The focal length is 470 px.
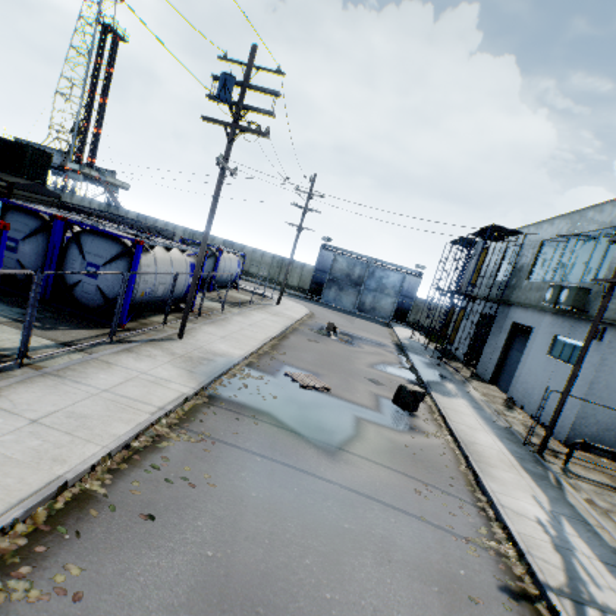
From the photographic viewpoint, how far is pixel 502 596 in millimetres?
7391

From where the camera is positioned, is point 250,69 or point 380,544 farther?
point 250,69

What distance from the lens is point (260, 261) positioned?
178ft

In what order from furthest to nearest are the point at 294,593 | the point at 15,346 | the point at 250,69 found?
the point at 250,69 → the point at 15,346 → the point at 294,593

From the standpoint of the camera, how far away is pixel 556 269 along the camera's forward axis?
24.8 metres

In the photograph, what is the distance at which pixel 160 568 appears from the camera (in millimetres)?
5605

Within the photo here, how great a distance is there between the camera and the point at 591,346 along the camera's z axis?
18.6m

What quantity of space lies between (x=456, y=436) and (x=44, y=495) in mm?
12444

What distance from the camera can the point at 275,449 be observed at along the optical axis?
10230mm

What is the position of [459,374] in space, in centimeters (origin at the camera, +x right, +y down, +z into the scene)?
(909, 416, 2872)

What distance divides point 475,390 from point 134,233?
60.2ft

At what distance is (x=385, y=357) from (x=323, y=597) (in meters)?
22.4

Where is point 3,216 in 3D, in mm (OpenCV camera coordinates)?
(-10542, -3111, 15905)

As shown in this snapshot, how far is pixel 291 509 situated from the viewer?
796cm

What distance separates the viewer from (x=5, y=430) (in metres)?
7.22

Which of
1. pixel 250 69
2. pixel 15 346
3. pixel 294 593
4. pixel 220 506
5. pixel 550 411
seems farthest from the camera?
pixel 550 411

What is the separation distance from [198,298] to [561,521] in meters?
21.3

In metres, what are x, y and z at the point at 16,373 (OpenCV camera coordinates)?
(-6.17, 1.40, 9.49)

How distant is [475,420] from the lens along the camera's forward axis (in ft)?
59.5

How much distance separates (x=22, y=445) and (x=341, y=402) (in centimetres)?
1030

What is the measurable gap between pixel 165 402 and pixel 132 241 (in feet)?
23.0

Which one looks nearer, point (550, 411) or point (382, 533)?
point (382, 533)

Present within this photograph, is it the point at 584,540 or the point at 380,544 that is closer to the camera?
the point at 380,544
